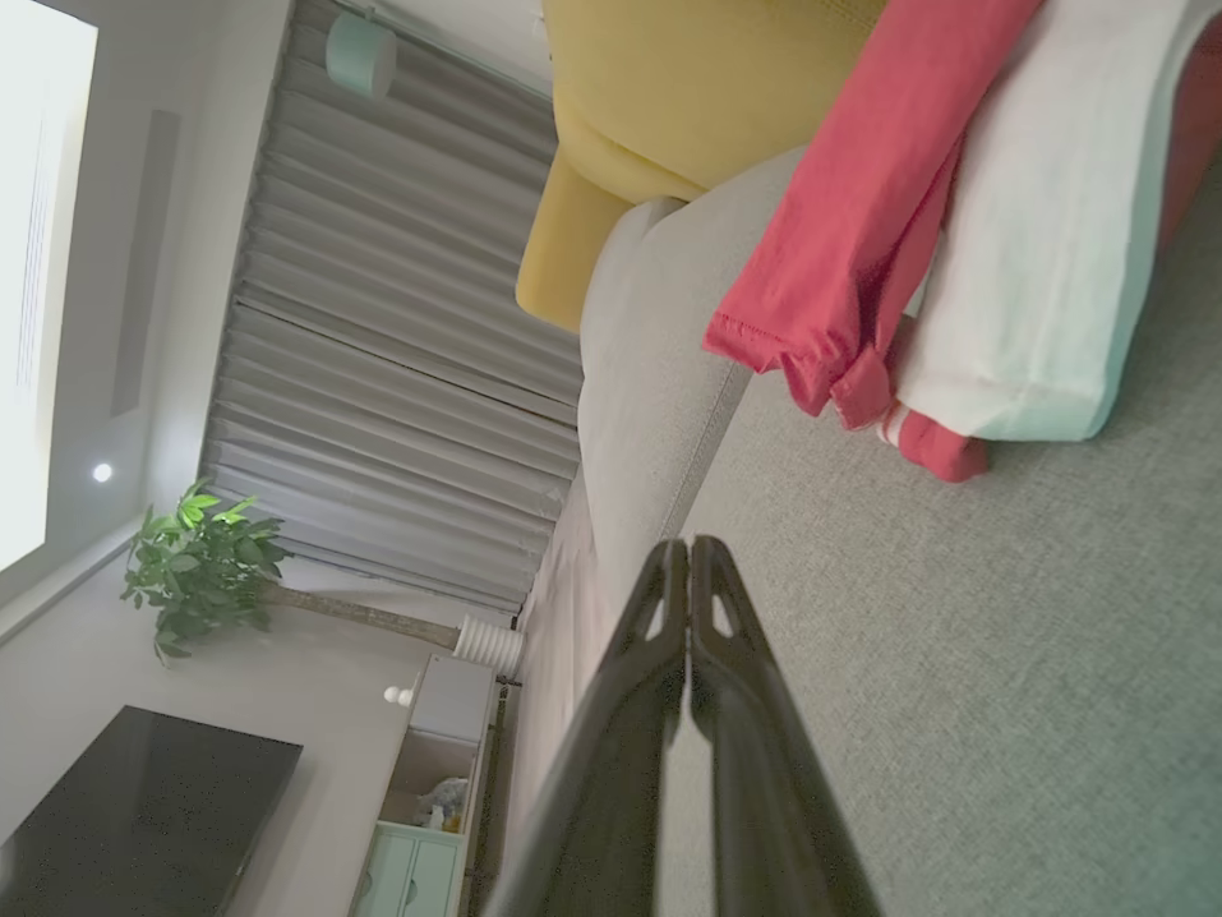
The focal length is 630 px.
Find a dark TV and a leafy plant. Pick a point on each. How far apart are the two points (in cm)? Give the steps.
Dark TV: pixel (134, 842), depth: about 205.9 cm
Leafy plant: pixel (202, 561), depth: about 289.2 cm
Gap across the image: about 96.8 cm
Depth gap = 289.2 - 205.9 = 83.3 cm
Straight-line distance = sqrt(gap across the image^2 + depth gap^2) = sqrt(96.8^2 + 83.3^2) = 127.7 cm
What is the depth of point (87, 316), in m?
2.72
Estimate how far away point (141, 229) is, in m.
2.85
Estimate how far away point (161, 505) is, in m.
3.62
